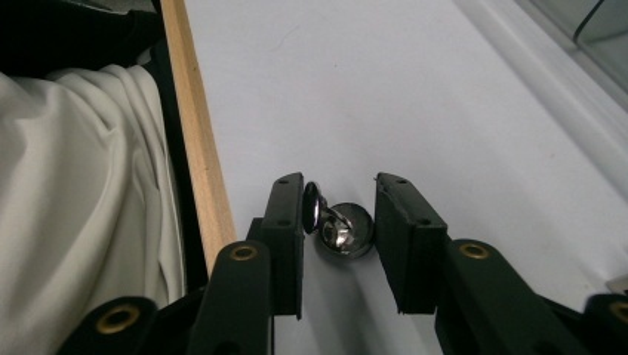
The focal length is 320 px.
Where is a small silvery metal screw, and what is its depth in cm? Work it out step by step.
Position in the image: (341, 224)
Endpoints: (324, 244), (345, 203)
Size in the image = √((345 − 324)² + (244 − 203)²) = 46 px
Real size ≈ 1.3 cm
Distance = focal length × real size / size in the image = 320 × 1.3 / 46 = 9.0 cm
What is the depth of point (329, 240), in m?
0.090
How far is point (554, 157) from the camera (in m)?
0.119
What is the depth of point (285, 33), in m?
0.159
